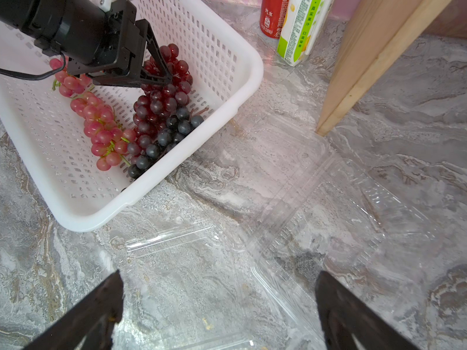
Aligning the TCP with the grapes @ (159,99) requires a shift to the left.
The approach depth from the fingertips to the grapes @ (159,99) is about 23.3 centimeters.
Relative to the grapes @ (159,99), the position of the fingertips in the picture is lower.
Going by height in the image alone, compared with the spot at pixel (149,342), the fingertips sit higher.
